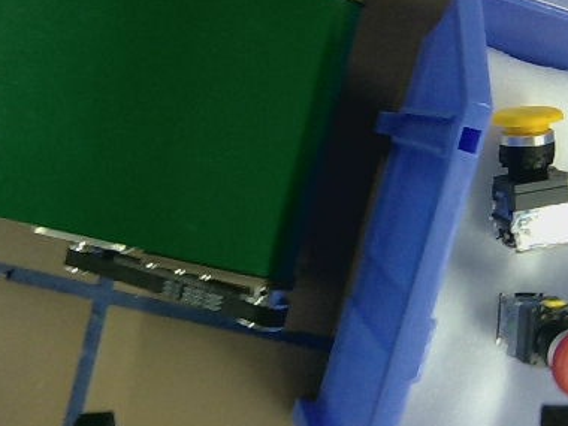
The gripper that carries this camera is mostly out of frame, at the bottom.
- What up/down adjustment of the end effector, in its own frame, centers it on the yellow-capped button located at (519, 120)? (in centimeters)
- The gripper should go 6.2 cm up.
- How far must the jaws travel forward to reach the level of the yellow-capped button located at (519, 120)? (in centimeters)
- Roughly 22.7 cm ahead of the tips.
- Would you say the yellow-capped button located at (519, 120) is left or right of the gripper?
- Should be right.
